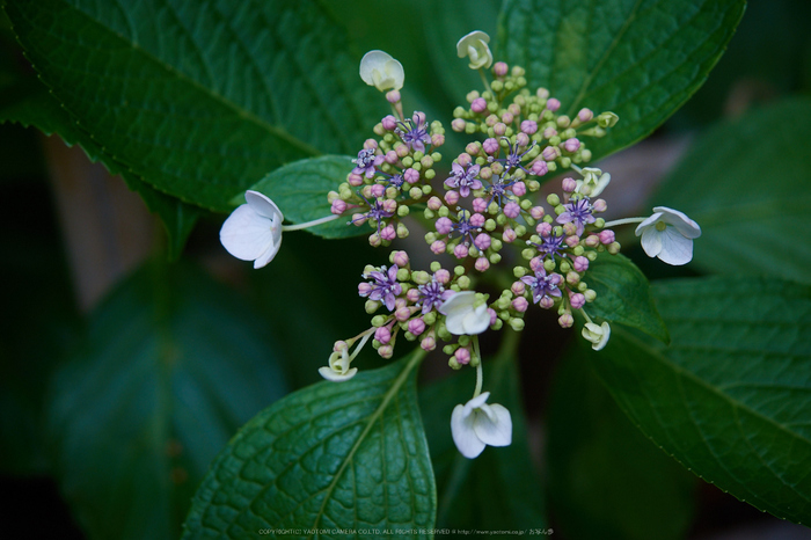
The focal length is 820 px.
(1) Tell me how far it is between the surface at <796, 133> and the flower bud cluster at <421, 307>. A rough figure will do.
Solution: 222mm
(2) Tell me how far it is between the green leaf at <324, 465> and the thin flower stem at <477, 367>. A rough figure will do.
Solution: 58mm
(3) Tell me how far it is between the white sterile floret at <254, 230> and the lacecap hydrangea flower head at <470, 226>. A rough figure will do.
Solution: 57mm
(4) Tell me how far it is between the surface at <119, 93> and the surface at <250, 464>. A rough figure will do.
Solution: 116mm
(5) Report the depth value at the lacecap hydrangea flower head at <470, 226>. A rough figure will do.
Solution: 211mm
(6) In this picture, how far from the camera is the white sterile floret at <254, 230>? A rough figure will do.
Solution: 216mm
